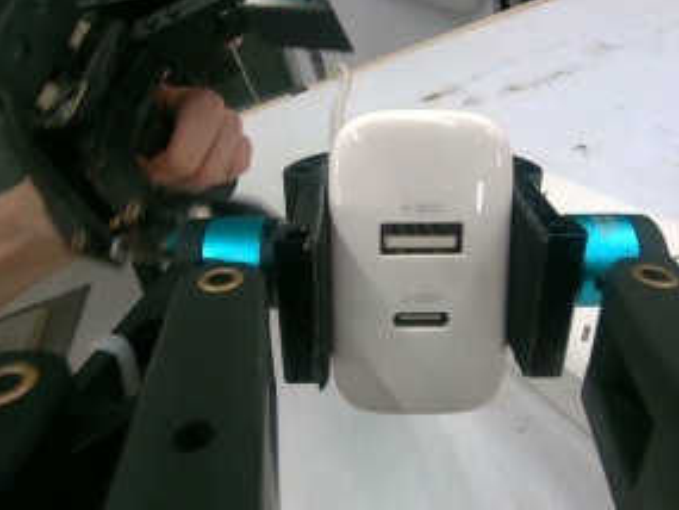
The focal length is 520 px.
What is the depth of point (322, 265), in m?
0.089
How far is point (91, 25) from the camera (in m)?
0.193
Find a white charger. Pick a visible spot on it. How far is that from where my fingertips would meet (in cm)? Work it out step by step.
Where the fingertips would meet: pixel (407, 253), depth ≈ 11.2 cm
White charger: pixel (420, 163), depth ≈ 9.5 cm
Ahead = object depth - fingertip depth = 9.5 - 11.2 = -1.7 cm
Right of the fingertips ≈ 0.1 cm
Down from the fingertips ≈ -1.7 cm
Total distance = √(ahead² + right² + down²) = √((-1.7)² + 0.1² + (-1.7)²) = 2.4 cm
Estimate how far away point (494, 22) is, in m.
0.590
